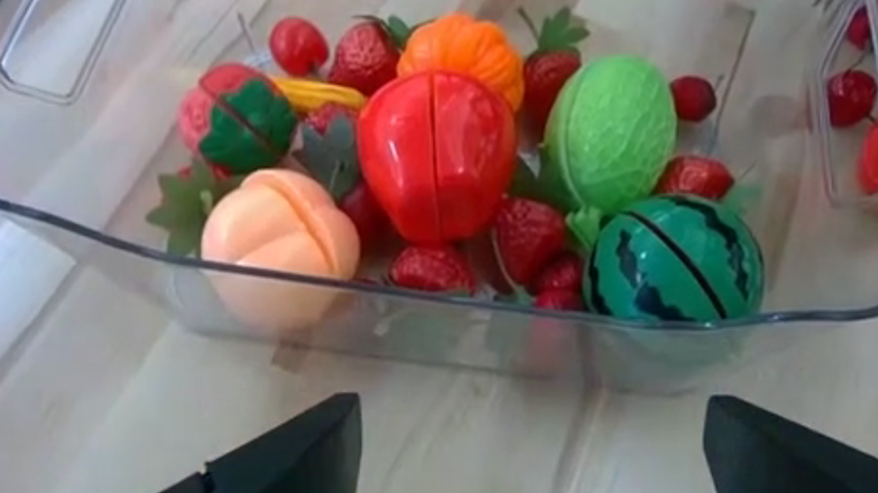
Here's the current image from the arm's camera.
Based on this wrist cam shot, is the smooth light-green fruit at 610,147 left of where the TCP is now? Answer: no
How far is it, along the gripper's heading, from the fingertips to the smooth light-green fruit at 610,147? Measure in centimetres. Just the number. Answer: 14.3
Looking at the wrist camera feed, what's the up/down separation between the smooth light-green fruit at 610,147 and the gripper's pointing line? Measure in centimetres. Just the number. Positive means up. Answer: +3.3
